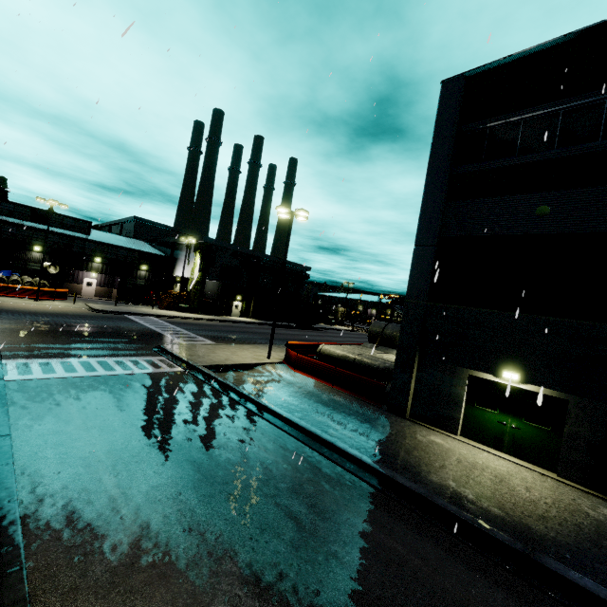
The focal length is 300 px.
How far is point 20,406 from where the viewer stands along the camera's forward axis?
29.4 ft

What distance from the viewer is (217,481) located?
23.0 ft

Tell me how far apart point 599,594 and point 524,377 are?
6517 mm

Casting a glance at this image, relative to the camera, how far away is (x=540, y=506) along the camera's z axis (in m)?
8.26

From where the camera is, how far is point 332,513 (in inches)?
259

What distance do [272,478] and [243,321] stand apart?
36.3 meters

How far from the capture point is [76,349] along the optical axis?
15.9 meters

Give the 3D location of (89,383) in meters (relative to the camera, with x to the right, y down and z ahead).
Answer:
(-8.15, 3.06, 11.57)

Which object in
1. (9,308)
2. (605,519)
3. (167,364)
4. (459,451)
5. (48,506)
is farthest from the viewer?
(9,308)

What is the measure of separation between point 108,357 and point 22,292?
901 inches

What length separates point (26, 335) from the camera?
17047mm

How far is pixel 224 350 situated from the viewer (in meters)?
20.6

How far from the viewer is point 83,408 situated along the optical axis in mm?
9500

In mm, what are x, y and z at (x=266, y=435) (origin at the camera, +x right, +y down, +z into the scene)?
(-1166, 4227, 9695)

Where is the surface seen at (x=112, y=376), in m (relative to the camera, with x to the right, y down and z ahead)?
(-8.06, 3.06, 12.80)

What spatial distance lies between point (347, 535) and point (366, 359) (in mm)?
10875

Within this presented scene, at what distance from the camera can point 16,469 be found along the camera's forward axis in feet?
20.8

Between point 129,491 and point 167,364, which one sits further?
point 167,364

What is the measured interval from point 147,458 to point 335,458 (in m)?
4.99

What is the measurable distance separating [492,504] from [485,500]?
0.18 metres

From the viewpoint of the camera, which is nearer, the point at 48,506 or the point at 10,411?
the point at 48,506

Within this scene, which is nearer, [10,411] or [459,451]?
[10,411]

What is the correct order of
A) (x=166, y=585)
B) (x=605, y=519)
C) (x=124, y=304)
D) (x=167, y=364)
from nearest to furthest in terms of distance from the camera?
(x=166, y=585) < (x=605, y=519) < (x=167, y=364) < (x=124, y=304)
